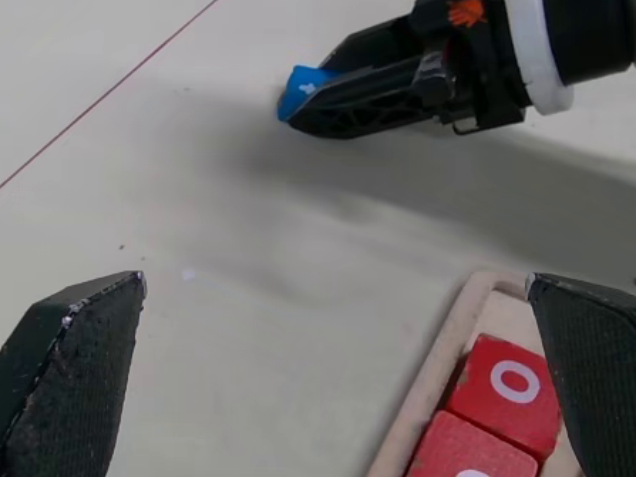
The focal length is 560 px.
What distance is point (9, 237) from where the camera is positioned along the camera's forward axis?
20.6cm

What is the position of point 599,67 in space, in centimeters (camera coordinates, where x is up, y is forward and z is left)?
(5.7, 19.3, -9.4)

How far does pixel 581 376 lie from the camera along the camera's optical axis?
0.087m

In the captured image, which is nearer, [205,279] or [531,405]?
[531,405]

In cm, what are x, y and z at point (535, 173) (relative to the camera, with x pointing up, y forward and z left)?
(2.7, 23.8, -9.0)

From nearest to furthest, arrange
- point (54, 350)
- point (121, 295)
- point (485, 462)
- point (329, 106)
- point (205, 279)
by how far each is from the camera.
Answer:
1. point (54, 350)
2. point (121, 295)
3. point (485, 462)
4. point (205, 279)
5. point (329, 106)

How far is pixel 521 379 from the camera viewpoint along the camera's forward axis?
171mm

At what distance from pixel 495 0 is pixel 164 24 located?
179 mm

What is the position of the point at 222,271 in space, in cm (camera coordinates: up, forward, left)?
(-1.2, 20.4, 3.5)

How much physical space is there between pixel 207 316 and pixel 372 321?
0.057 metres

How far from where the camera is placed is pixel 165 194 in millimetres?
225

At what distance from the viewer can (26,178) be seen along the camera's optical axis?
0.224 metres

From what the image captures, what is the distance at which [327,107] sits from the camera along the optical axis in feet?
0.774

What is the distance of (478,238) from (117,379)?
0.529 feet

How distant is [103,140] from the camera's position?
9.51 inches

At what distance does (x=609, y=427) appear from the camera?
0.260 feet

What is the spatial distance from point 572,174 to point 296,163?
0.115 meters

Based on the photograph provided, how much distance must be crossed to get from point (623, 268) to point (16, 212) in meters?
0.231

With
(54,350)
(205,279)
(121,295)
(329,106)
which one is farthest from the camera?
(329,106)

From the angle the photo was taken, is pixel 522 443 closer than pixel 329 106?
Yes

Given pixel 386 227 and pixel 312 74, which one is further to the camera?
pixel 312 74

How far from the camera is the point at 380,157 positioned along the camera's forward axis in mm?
242
